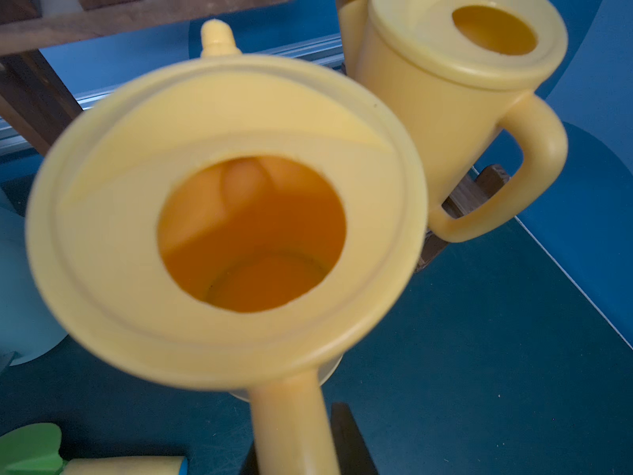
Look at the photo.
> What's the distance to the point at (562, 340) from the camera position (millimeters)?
333 mm
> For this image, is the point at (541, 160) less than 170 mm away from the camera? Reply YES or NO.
YES
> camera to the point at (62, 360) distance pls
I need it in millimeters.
278 mm
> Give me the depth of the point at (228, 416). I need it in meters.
0.270 m
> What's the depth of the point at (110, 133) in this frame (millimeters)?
61 mm
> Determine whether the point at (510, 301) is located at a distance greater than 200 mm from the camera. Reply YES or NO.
YES
